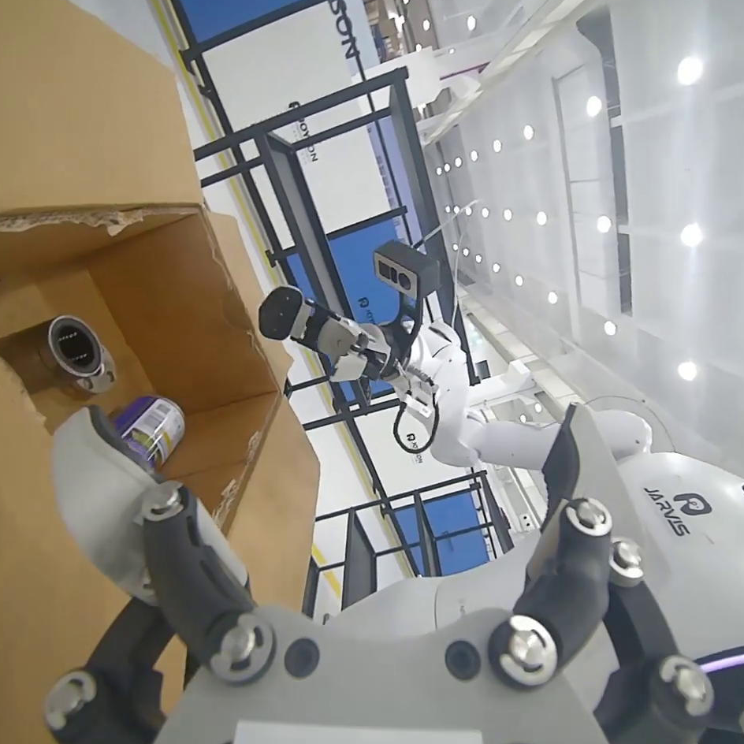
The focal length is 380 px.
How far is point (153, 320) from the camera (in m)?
0.437
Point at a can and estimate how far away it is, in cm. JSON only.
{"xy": [150, 429], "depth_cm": 36.2}
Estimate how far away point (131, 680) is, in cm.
7.0
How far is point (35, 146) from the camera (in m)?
0.183
